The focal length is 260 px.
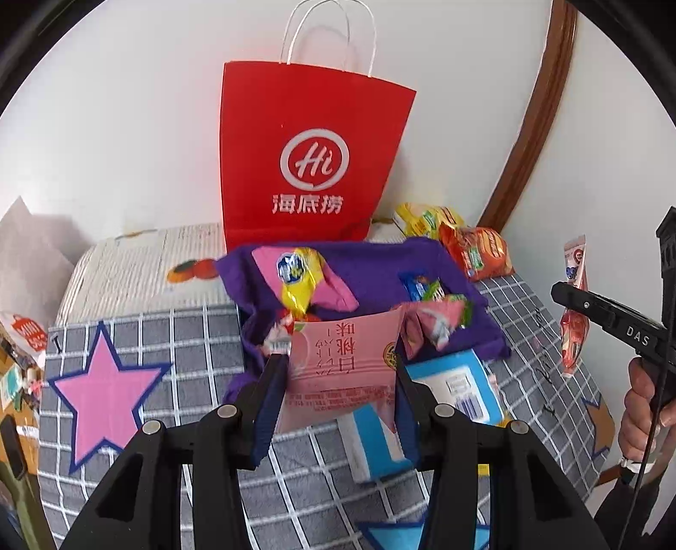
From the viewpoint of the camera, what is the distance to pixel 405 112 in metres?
0.28

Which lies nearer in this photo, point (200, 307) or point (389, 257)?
point (200, 307)

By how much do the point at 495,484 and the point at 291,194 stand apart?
34.3cm

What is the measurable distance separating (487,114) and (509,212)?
0.31 meters

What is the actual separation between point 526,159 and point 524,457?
75.9cm

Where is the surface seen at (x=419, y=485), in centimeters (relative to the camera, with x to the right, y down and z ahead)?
(8.2, 20.4, 18.6)

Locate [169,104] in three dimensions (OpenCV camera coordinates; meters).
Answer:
(-0.237, -0.250, 0.256)

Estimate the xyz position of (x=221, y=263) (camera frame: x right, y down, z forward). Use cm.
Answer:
(-14.9, -1.6, 31.2)

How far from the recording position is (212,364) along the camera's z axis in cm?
24.2

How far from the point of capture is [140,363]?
0.706ft

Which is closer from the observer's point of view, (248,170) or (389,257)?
(248,170)

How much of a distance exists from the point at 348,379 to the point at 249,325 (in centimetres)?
17.4

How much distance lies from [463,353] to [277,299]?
0.23 meters

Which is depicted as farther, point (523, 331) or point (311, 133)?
point (523, 331)

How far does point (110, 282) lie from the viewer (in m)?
0.28

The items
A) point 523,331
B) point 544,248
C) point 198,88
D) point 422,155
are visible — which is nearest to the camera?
point 198,88

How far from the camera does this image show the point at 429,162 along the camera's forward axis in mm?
505

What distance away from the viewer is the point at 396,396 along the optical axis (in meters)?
0.09

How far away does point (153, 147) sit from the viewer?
0.948 feet

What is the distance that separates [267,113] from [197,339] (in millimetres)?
260

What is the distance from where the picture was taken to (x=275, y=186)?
1.021ft

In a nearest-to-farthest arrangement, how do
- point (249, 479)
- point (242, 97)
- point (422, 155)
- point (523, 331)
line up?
1. point (249, 479)
2. point (242, 97)
3. point (523, 331)
4. point (422, 155)

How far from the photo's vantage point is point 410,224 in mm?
488
